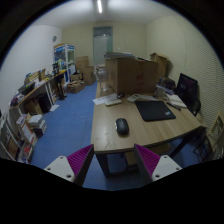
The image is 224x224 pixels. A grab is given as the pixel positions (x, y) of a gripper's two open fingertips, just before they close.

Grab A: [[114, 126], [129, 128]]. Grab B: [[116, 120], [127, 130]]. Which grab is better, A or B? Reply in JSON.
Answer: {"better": "A", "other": "finger_hits_object"}

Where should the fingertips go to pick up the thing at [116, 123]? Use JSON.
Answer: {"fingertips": [[113, 128], [129, 126]]}

